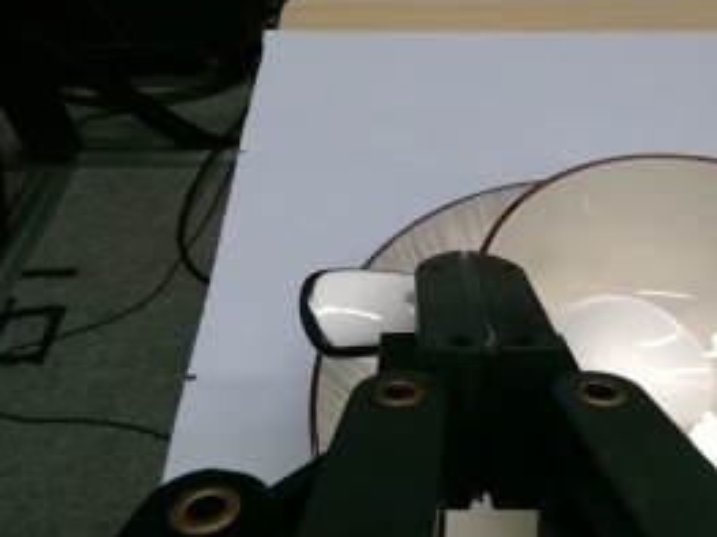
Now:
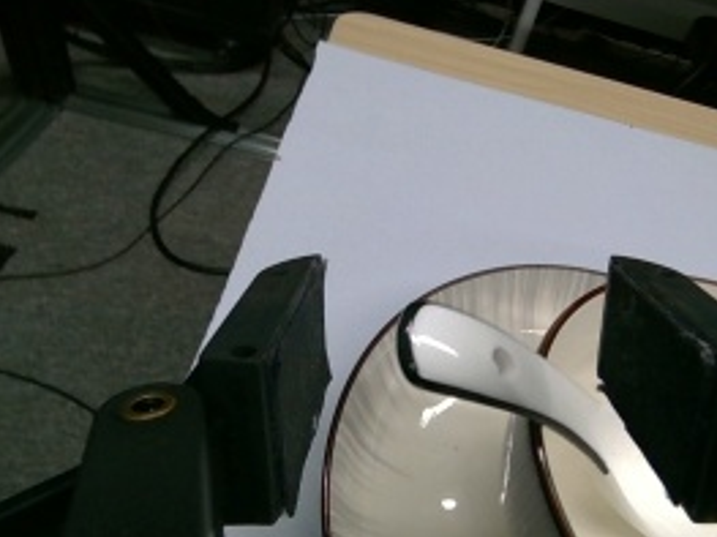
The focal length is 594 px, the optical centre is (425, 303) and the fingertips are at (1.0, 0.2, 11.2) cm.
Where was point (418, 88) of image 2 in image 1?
[370, 51]
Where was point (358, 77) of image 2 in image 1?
[312, 57]
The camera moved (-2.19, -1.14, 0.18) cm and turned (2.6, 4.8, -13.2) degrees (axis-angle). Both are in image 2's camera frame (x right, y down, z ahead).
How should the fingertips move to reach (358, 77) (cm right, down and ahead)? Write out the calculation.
Match in image 1: (312, 57)
Lens distortion: small
With the camera's turn undone = (312, 57) rotated by (-2.6, -4.8, 13.2) degrees = (319, 60)
Parallax in x = 319 - 358 = -39 px
Pixels from centre = 319 - 425 = -106 px
Depth = (focal length * move right - pixels from centre * move ahead) / parallax = (594 * (-2.19) - (-106) * 0.18) / (-39) = (-1300.86 - (-19.08)) / (-39) = -1281.78 / (-39) = 32.9 cm
Right of the camera = (x - centre x) * depth / focal length = (358 - 425) * 32.9 / 594 = -3.7 cm
Down from the camera = (y - centre y) * depth / focal length = (77 - 303) * 32.9 / 594 = -12.5 cm
Offset = (right, down, depth) - fingertips = (-3.7, -12.5, 32.9) - (1.0, 0.2, 11.2) = (-4.7, -12.7, 21.7) cm
Is that point where the fingertips would close? no
